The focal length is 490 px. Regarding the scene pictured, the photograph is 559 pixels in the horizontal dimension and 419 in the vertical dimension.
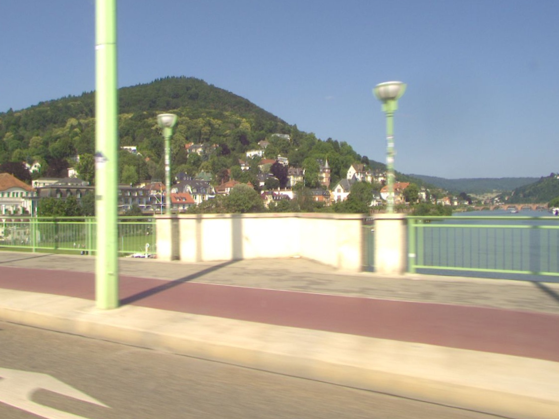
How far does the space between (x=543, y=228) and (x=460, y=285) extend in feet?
5.49

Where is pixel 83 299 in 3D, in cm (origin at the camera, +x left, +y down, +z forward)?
(294, 131, 702)

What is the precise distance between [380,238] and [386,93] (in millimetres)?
2621

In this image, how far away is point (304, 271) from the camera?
32.2ft

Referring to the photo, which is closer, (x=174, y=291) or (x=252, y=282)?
(x=174, y=291)

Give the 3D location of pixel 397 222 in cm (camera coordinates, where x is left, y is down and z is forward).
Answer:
(-214, 23, 931)

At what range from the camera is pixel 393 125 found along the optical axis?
9659 mm

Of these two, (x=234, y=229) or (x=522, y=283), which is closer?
(x=522, y=283)

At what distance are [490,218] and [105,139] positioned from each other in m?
6.52

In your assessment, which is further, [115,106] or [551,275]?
[551,275]

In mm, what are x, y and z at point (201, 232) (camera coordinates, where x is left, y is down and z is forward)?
(1869, 511, 11479)

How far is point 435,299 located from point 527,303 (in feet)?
3.68

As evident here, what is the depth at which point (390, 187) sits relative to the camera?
376 inches

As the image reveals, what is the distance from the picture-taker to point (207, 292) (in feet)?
24.9

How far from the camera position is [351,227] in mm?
9698

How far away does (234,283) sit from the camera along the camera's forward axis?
845cm

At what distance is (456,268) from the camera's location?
9078mm

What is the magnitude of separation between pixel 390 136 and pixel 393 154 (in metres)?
0.33

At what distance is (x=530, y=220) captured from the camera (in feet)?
28.2

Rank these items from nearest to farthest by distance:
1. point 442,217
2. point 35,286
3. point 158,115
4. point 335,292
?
point 335,292 < point 35,286 < point 442,217 < point 158,115

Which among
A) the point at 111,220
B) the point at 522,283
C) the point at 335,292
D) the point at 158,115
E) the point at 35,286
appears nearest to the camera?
the point at 111,220

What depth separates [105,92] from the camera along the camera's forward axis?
6.43 metres

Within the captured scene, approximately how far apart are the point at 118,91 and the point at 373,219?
5207 millimetres
